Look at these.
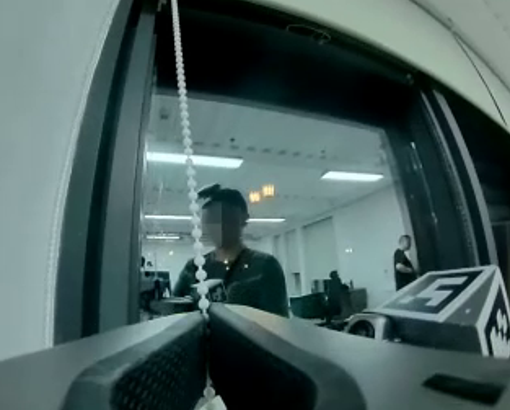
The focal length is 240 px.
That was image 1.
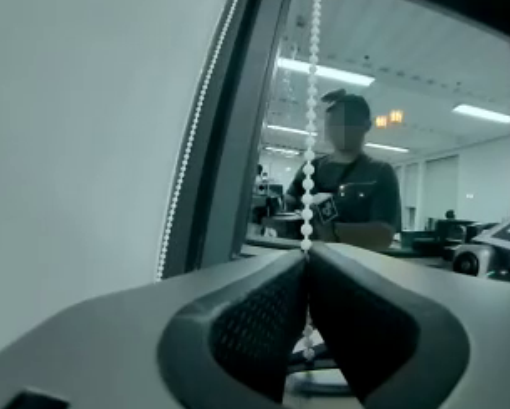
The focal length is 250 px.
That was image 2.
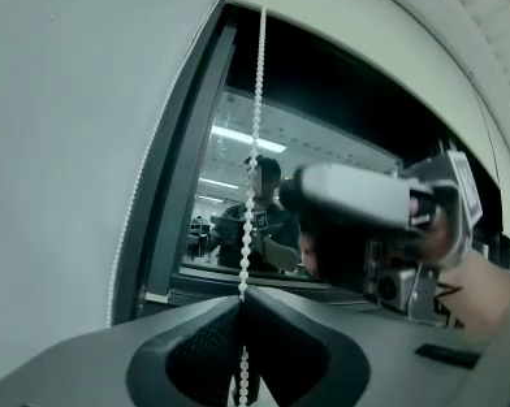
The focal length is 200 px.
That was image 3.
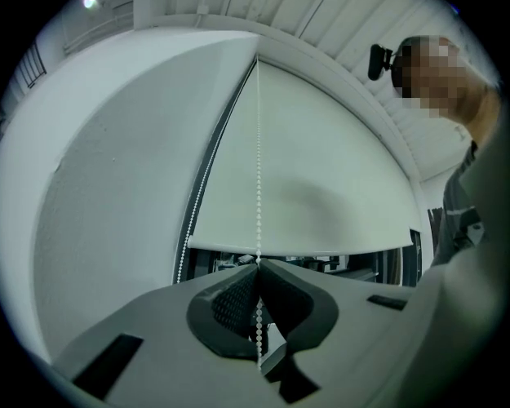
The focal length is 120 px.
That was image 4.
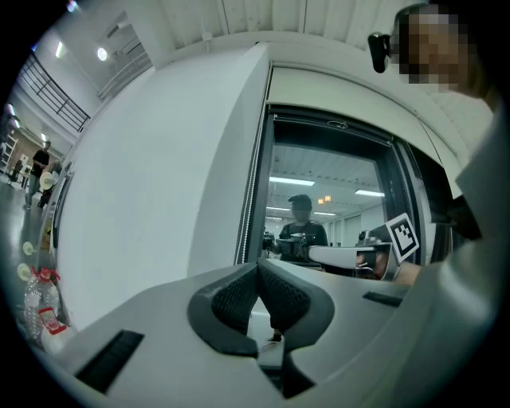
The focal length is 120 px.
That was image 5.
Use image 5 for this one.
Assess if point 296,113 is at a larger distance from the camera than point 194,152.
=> Yep
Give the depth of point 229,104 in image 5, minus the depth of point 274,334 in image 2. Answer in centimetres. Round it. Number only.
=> 12
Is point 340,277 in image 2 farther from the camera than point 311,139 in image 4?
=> Nope
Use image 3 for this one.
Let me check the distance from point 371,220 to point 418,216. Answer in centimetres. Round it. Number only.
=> 4
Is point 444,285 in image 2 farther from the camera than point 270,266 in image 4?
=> Nope
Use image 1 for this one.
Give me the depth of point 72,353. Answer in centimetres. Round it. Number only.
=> 5
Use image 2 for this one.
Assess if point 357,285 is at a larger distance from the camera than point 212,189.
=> Nope
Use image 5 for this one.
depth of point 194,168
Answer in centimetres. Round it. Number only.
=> 18
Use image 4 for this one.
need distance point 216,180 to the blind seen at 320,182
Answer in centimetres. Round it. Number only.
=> 29
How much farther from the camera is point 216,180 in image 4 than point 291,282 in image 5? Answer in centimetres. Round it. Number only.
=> 17
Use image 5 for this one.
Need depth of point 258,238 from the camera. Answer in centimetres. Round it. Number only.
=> 39
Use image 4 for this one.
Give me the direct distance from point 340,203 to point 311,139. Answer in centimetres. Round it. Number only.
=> 25
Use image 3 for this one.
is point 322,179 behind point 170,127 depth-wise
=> Nope
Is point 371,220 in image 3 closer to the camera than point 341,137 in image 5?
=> Yep
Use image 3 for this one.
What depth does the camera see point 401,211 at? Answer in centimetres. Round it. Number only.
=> 12
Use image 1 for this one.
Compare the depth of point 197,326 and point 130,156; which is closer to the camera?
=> point 197,326
